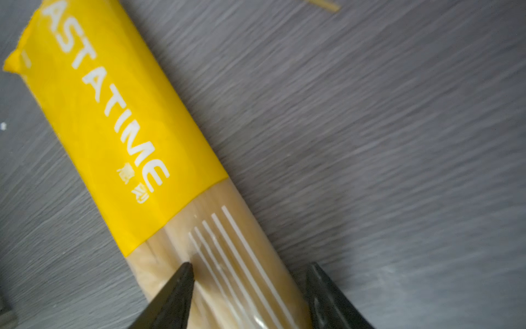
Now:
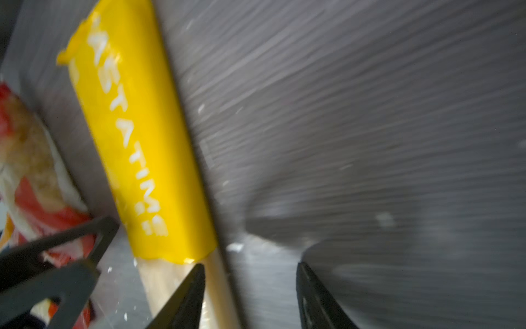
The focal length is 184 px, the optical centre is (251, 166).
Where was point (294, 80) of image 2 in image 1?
out of view
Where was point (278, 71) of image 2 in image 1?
out of view
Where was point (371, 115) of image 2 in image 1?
out of view
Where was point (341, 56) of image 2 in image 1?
out of view
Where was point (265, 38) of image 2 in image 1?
out of view
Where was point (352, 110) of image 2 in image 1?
out of view
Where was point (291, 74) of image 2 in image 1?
out of view
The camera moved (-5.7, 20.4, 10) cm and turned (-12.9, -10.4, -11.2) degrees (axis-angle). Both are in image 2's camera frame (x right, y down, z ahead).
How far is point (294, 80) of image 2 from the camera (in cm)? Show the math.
In image 1: out of view, so can't triangulate
Depth by eye: about 7.9 cm
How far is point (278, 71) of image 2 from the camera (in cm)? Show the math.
In image 1: out of view, so can't triangulate
Depth by eye: about 8.2 cm
